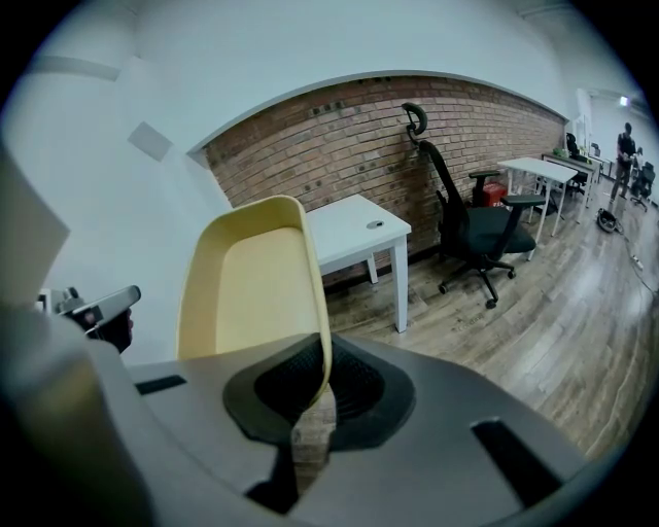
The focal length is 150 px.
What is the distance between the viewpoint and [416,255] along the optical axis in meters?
1.308

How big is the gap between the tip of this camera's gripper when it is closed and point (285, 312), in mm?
47

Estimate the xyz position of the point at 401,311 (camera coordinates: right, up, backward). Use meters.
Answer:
(0.385, -0.272, -0.773)

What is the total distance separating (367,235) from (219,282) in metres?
0.462

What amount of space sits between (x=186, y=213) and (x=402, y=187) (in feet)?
4.510

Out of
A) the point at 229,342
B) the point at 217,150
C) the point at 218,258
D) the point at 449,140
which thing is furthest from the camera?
the point at 449,140

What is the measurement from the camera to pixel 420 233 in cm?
119.1

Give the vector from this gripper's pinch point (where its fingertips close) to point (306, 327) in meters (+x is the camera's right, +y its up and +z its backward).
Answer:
(-0.013, -0.006, -0.024)

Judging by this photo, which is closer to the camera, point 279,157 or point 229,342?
point 229,342

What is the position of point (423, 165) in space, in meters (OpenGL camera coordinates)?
(0.664, 0.676, -0.898)

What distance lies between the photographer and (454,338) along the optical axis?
0.740m

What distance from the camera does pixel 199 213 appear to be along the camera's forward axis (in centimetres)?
70.4

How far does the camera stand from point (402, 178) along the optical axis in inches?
37.08

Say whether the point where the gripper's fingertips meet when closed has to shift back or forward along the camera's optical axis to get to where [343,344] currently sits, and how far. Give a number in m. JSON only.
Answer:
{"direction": "back", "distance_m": 0.019}

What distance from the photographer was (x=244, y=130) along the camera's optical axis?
2.241 ft

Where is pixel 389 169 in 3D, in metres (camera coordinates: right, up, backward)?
(0.398, 0.606, -0.904)

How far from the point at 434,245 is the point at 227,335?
1.589m

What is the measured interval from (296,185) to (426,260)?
126.9 cm

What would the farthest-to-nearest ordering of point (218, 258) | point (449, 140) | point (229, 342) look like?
point (449, 140), point (218, 258), point (229, 342)

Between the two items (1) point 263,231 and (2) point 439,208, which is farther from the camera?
(2) point 439,208

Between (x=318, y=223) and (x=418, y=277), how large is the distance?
38.26 inches

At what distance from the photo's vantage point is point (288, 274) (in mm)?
150

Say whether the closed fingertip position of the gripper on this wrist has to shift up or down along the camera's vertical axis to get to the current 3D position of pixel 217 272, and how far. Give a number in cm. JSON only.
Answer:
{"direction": "up", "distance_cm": 4.1}

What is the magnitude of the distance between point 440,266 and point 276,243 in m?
1.466

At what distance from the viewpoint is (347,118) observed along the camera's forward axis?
72.3 centimetres

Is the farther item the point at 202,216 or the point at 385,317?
the point at 385,317

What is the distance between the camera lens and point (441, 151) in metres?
0.850
